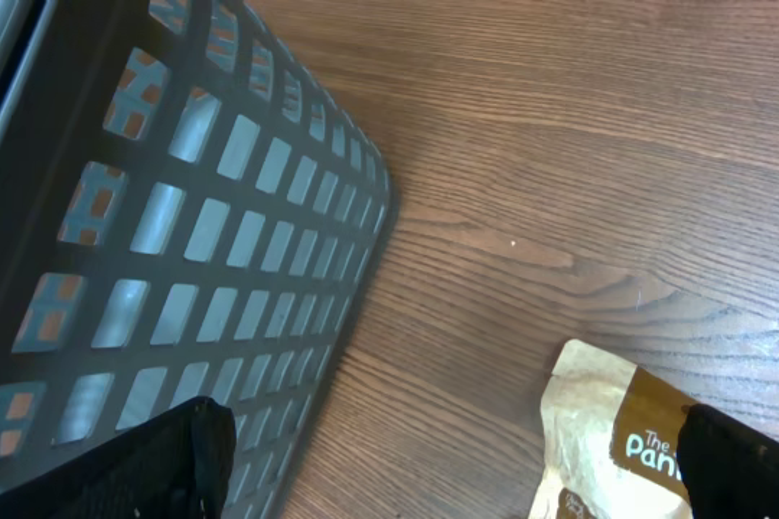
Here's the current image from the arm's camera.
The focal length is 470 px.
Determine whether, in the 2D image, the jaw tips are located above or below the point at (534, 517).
above
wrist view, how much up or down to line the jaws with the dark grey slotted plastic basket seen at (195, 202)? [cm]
1.4cm up
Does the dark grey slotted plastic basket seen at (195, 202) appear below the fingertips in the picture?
no
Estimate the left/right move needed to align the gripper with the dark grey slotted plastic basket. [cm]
9.6cm left
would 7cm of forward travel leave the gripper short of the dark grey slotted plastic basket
yes
